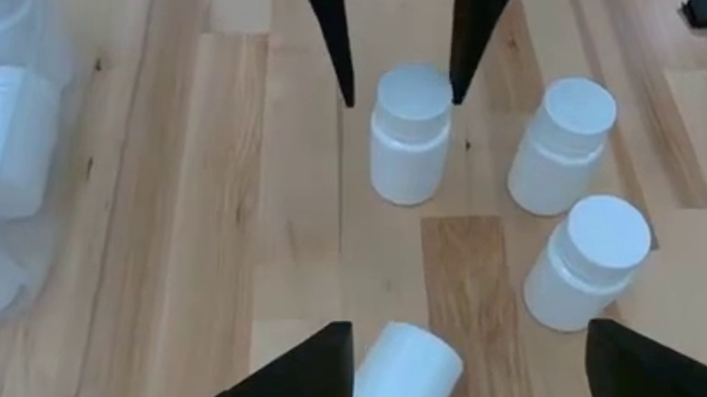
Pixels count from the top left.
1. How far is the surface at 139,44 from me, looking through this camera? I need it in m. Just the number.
0.384
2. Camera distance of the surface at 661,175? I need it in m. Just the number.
0.319
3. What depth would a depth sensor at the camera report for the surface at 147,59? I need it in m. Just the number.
0.377
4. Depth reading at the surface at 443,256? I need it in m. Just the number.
0.294
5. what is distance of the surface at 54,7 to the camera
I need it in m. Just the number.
0.403
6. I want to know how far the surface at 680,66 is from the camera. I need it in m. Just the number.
0.369
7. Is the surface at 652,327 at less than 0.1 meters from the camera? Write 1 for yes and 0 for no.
0
